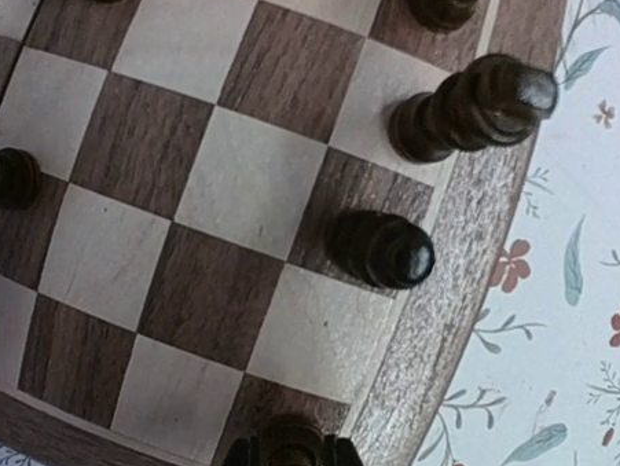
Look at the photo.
From the lens, pixel (582,112) is about 15 cm away.
From the viewpoint of this photo, pixel (259,32) is 11 cm away.
From where the picture was taken, pixel (496,294) is about 15 cm away.
From the viewpoint of this photo, pixel (222,68) is 11 cm away.
